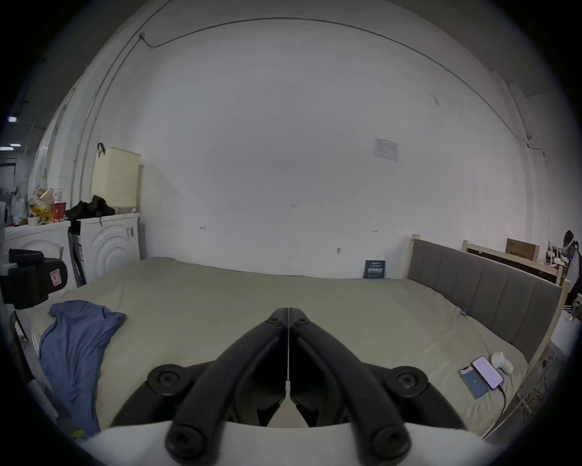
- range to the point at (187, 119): 103.7 cm
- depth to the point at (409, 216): 112.9 cm
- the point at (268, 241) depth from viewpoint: 115.6 cm
